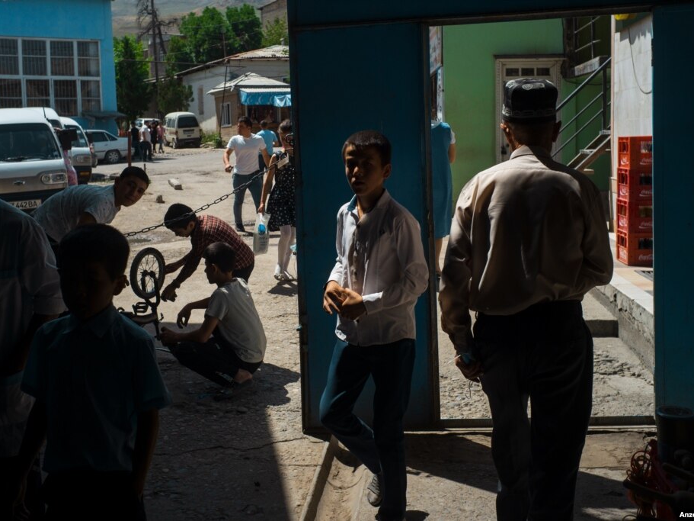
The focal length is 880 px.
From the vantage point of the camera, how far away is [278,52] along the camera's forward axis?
50419mm

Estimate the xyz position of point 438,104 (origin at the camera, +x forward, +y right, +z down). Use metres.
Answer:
(17.28, 1.80, -3.06)

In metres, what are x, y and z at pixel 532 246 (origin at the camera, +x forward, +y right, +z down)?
(3.00, 0.64, -0.05)

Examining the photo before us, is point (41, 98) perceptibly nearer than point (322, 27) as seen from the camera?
No

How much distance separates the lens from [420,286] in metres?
3.68

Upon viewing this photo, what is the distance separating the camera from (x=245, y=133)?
506 inches

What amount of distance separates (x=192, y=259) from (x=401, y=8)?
3.25 meters

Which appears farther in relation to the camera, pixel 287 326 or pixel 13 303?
pixel 287 326

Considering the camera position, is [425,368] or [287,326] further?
[287,326]

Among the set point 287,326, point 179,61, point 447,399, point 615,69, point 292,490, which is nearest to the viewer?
point 292,490

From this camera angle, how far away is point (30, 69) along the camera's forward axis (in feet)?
115

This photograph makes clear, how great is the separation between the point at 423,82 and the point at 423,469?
6.94ft

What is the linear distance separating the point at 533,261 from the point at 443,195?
5514mm

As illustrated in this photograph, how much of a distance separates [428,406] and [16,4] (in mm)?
33523

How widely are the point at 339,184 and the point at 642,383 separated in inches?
113

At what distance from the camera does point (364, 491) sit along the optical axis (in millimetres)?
4355

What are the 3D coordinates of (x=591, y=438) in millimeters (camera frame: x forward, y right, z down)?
(5089, 1420, 1035)

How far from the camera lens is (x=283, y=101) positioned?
3583 cm

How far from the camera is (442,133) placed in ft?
27.5

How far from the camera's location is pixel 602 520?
401 cm

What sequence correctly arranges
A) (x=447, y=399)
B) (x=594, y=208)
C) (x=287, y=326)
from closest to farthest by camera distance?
1. (x=594, y=208)
2. (x=447, y=399)
3. (x=287, y=326)

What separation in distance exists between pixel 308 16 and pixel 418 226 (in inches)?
68.8

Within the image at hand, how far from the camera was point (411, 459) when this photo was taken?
4858mm
